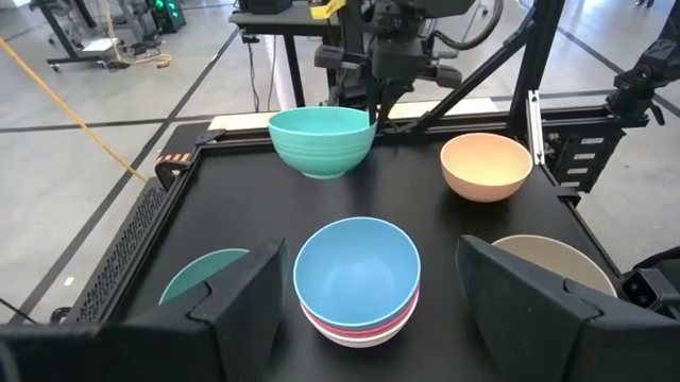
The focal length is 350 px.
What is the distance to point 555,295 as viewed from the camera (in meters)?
0.07

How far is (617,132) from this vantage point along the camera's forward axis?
0.76 meters

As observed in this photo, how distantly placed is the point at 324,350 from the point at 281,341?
0.06 meters

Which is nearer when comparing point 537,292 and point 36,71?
point 537,292

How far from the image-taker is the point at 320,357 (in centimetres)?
43.6

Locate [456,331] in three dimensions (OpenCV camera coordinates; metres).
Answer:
(0.148, 0.179, 0.446)

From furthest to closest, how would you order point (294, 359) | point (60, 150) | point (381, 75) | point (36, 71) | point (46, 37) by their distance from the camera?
point (46, 37), point (36, 71), point (60, 150), point (294, 359), point (381, 75)

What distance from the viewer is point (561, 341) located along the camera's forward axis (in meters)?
0.06

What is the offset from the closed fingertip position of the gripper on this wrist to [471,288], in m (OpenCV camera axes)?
(0.026, 0.008, -0.012)

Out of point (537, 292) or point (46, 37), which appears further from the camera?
point (46, 37)

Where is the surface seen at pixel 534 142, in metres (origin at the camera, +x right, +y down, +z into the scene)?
(0.397, -0.107, 0.706)

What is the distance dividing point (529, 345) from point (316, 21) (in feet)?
3.90

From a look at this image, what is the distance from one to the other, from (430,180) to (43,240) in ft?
7.04

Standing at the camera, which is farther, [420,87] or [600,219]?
[420,87]

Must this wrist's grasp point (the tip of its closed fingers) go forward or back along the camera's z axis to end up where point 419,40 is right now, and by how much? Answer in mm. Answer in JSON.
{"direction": "forward", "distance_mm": 258}

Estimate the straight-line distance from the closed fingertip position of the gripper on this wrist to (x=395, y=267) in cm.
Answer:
35.9

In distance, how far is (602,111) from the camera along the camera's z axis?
0.78 metres

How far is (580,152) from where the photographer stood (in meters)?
0.80

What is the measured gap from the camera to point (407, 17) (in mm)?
376

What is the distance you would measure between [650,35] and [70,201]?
496.4cm

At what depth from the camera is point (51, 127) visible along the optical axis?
2785mm

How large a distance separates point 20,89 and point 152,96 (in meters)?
1.52

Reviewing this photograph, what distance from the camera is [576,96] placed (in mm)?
2547

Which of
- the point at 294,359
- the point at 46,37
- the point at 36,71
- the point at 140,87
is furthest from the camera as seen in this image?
the point at 46,37

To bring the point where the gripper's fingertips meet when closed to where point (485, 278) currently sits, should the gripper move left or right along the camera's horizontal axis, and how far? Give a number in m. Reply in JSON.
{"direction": "right", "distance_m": 0.027}

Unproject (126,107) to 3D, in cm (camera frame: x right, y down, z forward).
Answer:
(-189.0, -76.1, 298.4)

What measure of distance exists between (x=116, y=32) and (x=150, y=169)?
318.1 cm
